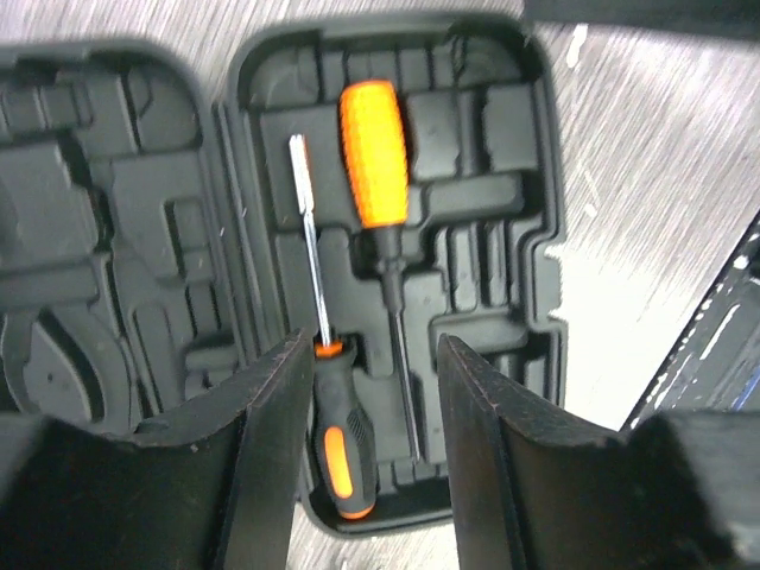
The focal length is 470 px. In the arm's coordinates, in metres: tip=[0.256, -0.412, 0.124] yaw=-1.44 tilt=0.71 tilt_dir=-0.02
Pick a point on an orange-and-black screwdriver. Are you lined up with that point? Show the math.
Orange-and-black screwdriver: pixel (344, 434)
Where the gripper would land if lowered straight down: (353, 291)
Error right in the image: about -0.004 m
Error up in the image: about -0.072 m
Image right, in the arm's axes = (cos(yaw), sin(yaw)) = (cos(-1.44), sin(-1.44)) = (0.130, -0.991)
Image up, in the arm's axes = (-sin(yaw), cos(yaw)) = (0.991, 0.130)
Move = error right * image right + error up * image up = -0.004 * (0.130, -0.991) + (-0.072) * (0.991, 0.130) = (-0.072, -0.005) m
New position = tip + move = (0.256, -0.412) + (-0.072, -0.005) = (0.184, -0.417) m
Length of the move = sqrt((-0.072)^2 + (-0.005)^2) = 0.072 m
Lined up (within 0.02 m)? 0.072 >= 0.02, so no
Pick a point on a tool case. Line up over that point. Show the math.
Tool case: pixel (154, 267)
Where the gripper would land if lowered straight down: (353, 291)
Error right in the image: about -0.090 m
Error up in the image: about 0.012 m
Image right, in the arm's axes = (cos(yaw), sin(yaw)) = (cos(-1.44), sin(-1.44)) = (0.130, -0.991)
Image up, in the arm's axes = (-sin(yaw), cos(yaw)) = (0.991, 0.130)
Move = error right * image right + error up * image up = -0.090 * (0.130, -0.991) + 0.012 * (0.991, 0.130) = (0.000, 0.091) m
New position = tip + move = (0.256, -0.412) + (0.000, 0.091) = (0.256, -0.321) m
Length of the move = sqrt(0.000^2 + 0.091^2) = 0.091 m
Lined up to begin with (within 0.02 m)? 0.091 >= 0.02, so no
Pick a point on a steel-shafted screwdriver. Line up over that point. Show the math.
Steel-shafted screwdriver: pixel (371, 115)
Where the gripper would land if lowered straight down: (353, 291)
Error right in the image: about 0.007 m
Error up in the image: about 0.081 m
Image right, in the arm's axes = (cos(yaw), sin(yaw)) = (cos(-1.44), sin(-1.44)) = (0.130, -0.991)
Image up, in the arm's axes = (-sin(yaw), cos(yaw)) = (0.991, 0.130)
Move = error right * image right + error up * image up = 0.007 * (0.130, -0.991) + 0.081 * (0.991, 0.130) = (0.081, 0.004) m
New position = tip + move = (0.256, -0.412) + (0.081, 0.004) = (0.337, -0.408) m
Length of the move = sqrt(0.081^2 + 0.004^2) = 0.081 m
Lined up to begin with (within 0.02 m)? 0.081 >= 0.02, so no
